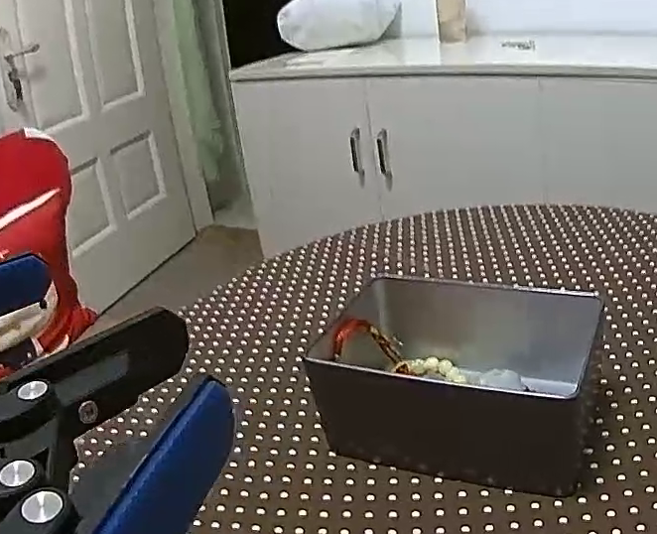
Q1. Is point 594,347 nearer than 10 cm to the camera or not?
A) No
B) Yes
A1. A

Q2. Depth estimate for point 368,469, please.
A) 32 cm
B) 22 cm
A2. A

Q3. Depth of point 105,297 from the viewer?
A) 129 cm
B) 212 cm
A3. B

Q4. How far from the camera would you say point 495,223 is?
A) 57 cm
B) 110 cm
C) 30 cm
D) 209 cm
A4. A

Q5. Compute the depth of point 472,126 in camera coordinates.
A) 112 cm
B) 240 cm
A5. A

Q6. What's the camera's distance to point 65,117?
A) 188 cm
B) 106 cm
A6. A

